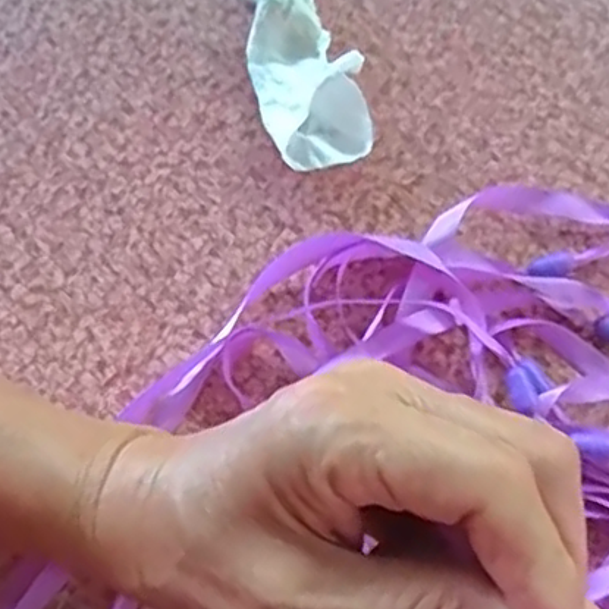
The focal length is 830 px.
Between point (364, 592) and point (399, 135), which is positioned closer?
point (364, 592)

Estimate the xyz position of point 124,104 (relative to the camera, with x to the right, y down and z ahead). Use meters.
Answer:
(-0.072, -0.079, 0.334)

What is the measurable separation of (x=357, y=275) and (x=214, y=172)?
7.0cm

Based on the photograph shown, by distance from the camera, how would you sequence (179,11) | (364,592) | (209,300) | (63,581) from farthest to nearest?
(179,11) → (209,300) → (63,581) → (364,592)

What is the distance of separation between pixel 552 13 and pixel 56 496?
268 mm

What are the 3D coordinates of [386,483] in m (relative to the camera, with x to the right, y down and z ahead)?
(0.018, 0.038, 0.176)

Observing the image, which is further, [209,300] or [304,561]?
[209,300]

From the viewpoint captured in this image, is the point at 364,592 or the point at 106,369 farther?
the point at 106,369

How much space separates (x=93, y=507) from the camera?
0.729 ft

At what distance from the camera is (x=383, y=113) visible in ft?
1.082

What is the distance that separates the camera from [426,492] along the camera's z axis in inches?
6.81

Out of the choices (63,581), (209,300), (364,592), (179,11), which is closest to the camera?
(364,592)

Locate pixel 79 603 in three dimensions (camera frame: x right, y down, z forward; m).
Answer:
(-0.074, 0.099, 0.273)

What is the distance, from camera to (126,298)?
308 millimetres

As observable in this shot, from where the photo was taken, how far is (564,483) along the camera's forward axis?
7.21 inches

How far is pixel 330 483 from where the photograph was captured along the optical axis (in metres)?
0.181

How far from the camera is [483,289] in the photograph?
0.304m

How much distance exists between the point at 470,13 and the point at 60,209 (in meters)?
0.183

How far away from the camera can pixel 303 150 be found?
309 mm

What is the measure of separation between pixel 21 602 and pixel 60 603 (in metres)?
0.013

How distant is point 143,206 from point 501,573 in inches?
7.98

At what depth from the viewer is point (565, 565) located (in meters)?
0.173

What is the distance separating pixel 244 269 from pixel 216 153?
0.163 feet
